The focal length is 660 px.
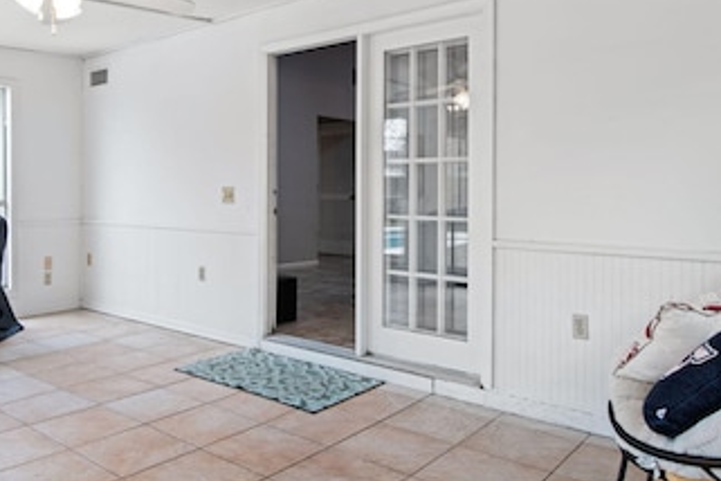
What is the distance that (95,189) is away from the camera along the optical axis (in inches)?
242

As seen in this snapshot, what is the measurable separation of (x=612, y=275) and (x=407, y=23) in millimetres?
1863

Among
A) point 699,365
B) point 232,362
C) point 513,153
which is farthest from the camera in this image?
point 232,362

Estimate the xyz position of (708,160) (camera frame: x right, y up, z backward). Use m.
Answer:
(1.52, 0.35, -3.20)

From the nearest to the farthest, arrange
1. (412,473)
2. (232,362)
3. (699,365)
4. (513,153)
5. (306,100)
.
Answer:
(699,365), (412,473), (513,153), (232,362), (306,100)

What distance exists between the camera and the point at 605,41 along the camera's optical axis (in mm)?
3426

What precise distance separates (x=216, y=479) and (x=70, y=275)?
4253 millimetres

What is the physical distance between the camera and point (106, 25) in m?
4.98

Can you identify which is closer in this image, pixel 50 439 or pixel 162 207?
pixel 50 439

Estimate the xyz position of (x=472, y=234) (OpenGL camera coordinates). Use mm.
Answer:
(610, 30, -3886)

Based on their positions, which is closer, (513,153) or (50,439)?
(50,439)

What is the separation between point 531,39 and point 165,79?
316 cm

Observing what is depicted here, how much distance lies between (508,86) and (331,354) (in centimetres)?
205

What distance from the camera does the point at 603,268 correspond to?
137 inches

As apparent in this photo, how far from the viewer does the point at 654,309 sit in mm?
3327

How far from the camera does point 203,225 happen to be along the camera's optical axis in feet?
17.2

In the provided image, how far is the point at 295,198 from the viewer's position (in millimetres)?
8698

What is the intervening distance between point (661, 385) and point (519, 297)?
1.45m

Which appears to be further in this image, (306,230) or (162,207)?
(306,230)

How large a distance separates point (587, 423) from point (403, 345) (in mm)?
1190

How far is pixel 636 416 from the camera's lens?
2.36 metres

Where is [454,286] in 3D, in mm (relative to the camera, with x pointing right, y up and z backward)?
(536, -277, -4070)

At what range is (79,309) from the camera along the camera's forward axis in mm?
6306
